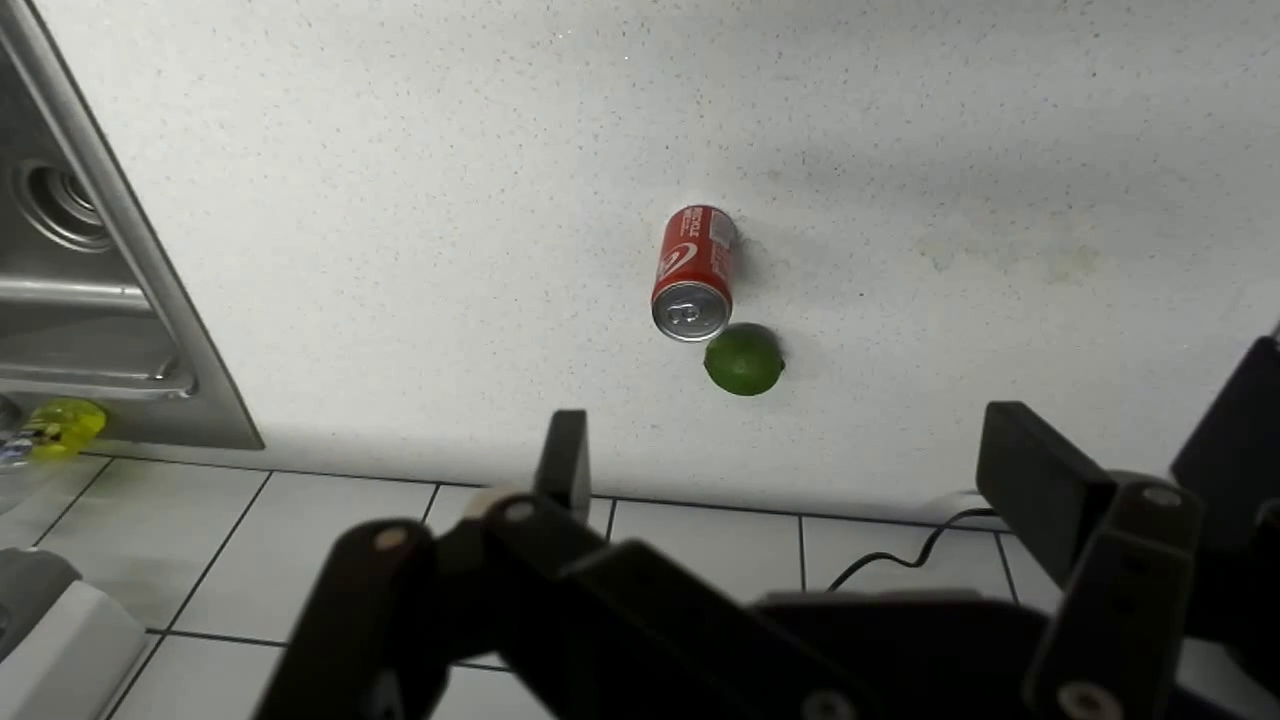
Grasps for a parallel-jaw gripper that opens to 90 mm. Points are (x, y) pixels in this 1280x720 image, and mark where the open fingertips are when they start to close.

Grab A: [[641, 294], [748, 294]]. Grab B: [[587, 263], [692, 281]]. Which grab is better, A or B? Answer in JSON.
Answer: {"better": "A", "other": "finger_hits_object"}

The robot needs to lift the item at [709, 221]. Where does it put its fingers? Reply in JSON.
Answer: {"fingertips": [[641, 280], [746, 292]]}

